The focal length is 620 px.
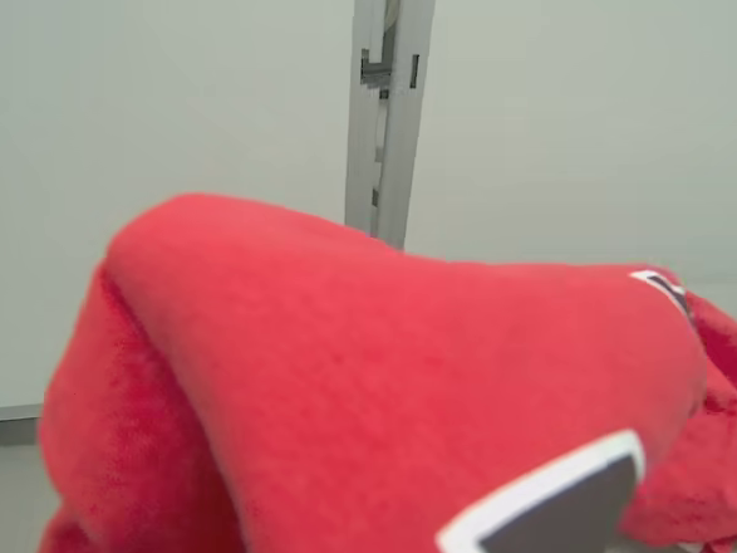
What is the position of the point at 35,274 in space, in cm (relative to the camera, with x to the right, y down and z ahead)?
(-36.5, -0.2, 67.4)

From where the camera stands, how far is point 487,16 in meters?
0.661

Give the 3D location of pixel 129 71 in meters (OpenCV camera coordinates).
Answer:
(-0.232, -0.200, 0.605)

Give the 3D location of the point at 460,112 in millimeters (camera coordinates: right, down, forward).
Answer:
(104, -184, 703)

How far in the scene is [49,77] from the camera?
1.937ft

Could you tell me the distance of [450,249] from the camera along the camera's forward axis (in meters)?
0.770

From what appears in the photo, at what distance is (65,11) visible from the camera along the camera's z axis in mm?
570

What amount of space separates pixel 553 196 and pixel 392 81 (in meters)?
0.255

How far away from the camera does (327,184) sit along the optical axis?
706 millimetres

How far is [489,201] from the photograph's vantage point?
0.763 metres

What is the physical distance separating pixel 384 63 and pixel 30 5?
0.341m

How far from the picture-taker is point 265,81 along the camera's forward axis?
0.641 metres

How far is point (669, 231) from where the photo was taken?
2.760 ft

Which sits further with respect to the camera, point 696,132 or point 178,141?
point 696,132

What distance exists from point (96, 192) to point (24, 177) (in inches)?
2.71

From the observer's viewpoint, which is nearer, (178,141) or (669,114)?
(178,141)

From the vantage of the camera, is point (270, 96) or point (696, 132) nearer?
point (270, 96)

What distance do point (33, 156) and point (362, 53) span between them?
35.0 centimetres

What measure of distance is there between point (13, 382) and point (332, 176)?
0.454 meters

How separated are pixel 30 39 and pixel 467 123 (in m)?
0.450

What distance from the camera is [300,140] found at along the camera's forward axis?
0.676 metres
